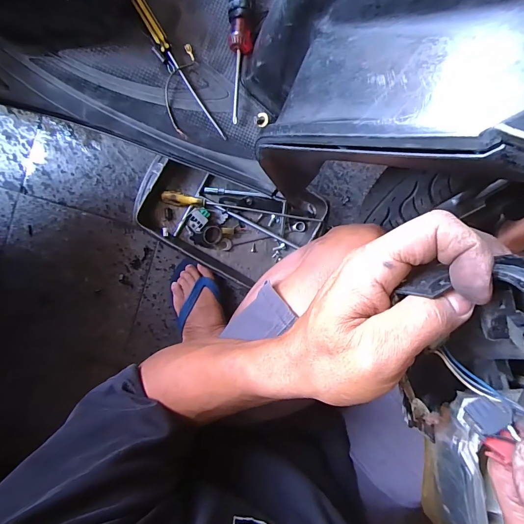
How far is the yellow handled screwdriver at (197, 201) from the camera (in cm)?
67.8
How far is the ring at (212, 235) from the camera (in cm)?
68.1
